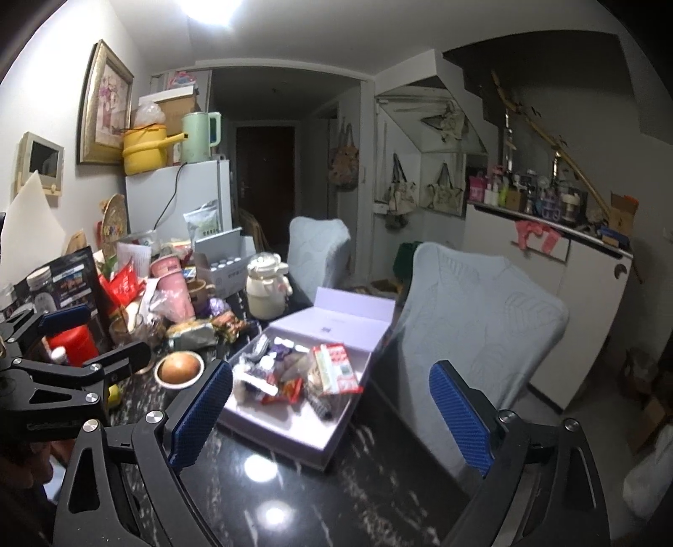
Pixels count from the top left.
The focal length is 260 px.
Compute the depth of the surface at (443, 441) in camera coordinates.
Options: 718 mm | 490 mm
490 mm
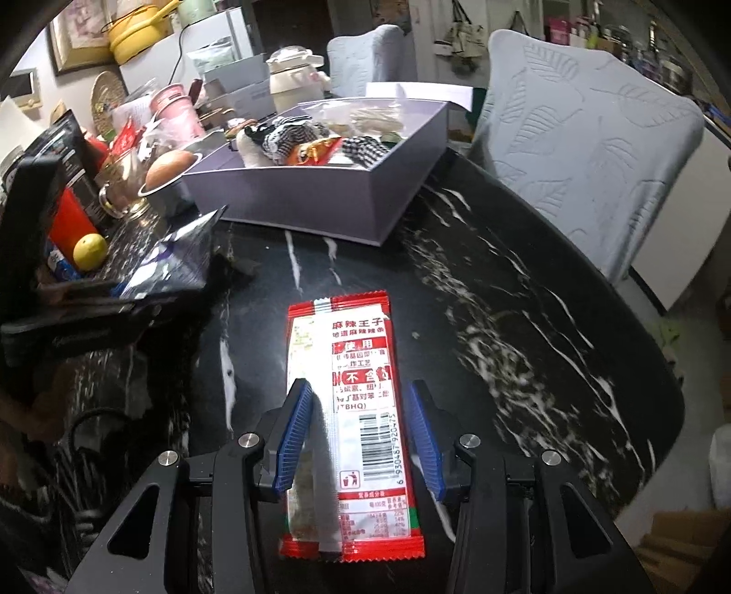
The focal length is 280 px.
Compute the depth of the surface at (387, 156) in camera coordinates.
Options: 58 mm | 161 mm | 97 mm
161 mm
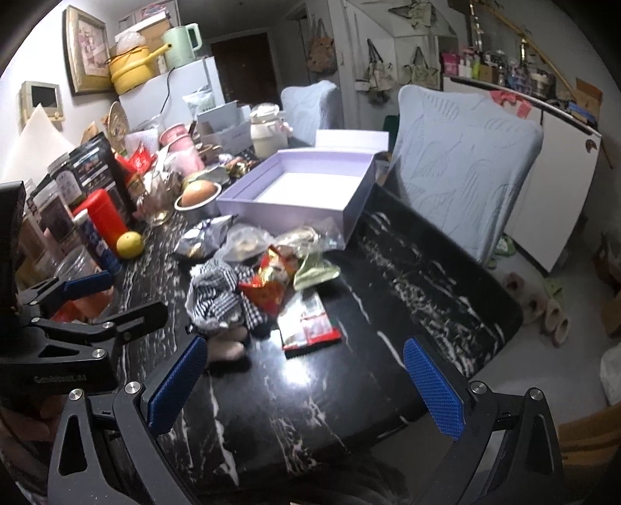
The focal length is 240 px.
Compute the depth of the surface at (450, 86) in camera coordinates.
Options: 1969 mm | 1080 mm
1080 mm
